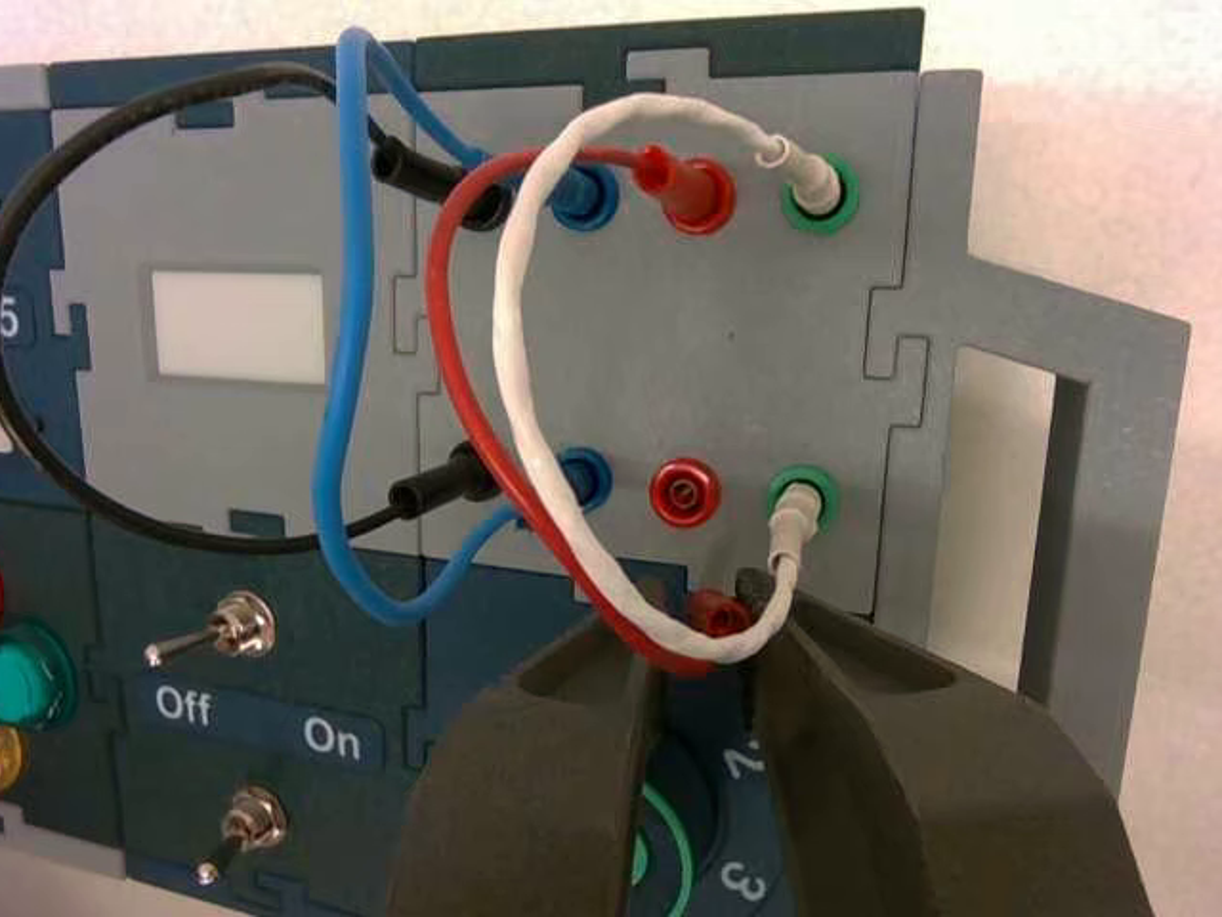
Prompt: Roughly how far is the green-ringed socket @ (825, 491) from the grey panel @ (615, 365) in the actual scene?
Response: 4.8 centimetres

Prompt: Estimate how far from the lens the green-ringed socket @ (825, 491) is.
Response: 15.4 centimetres

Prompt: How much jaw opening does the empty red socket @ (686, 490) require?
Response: 1.4 centimetres

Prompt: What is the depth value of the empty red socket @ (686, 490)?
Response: 16.2 centimetres

